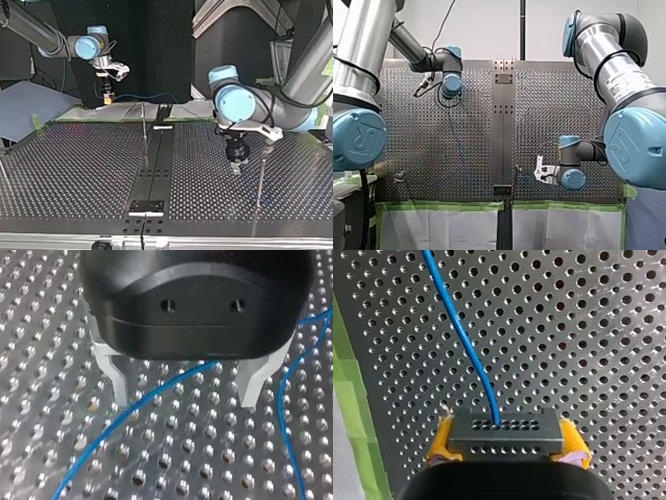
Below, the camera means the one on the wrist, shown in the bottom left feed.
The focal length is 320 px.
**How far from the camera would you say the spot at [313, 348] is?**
28.6 centimeters

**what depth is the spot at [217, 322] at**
8.7 centimeters

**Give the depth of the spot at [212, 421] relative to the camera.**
22.9 centimeters

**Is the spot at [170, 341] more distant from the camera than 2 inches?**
yes

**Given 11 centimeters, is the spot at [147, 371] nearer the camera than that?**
no

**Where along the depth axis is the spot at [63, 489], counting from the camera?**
18.8 centimeters

